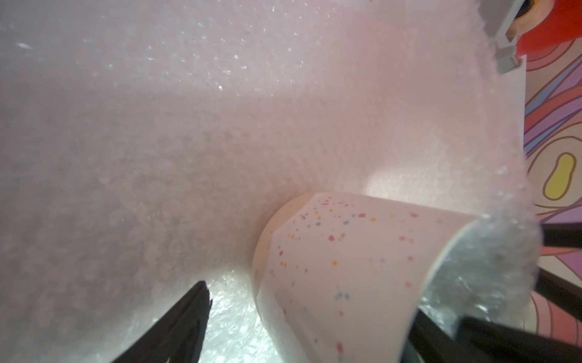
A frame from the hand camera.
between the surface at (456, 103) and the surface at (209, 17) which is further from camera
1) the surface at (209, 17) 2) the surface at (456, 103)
2)
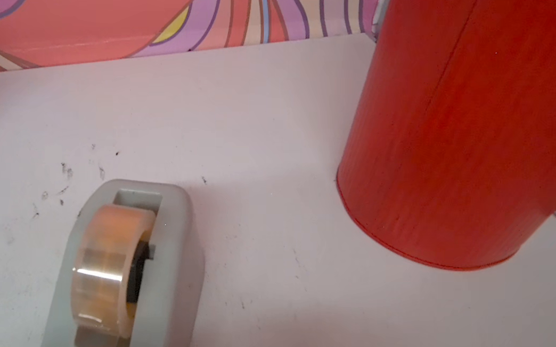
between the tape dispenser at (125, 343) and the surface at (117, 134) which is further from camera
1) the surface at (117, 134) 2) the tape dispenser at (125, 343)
1)
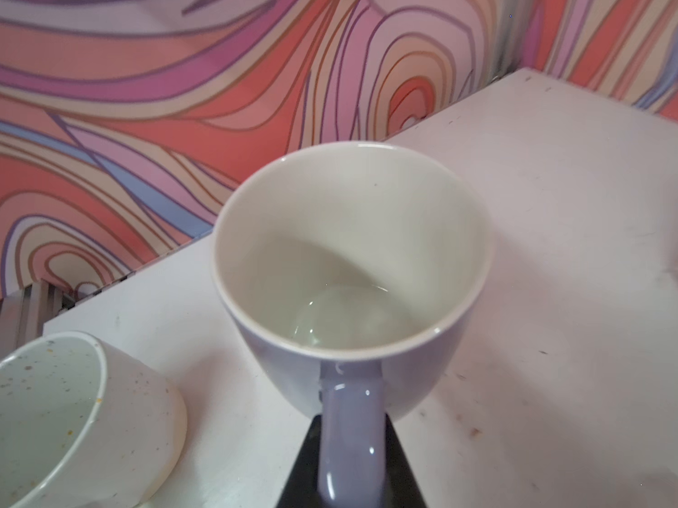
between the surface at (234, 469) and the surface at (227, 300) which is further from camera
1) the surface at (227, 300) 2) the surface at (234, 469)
2)
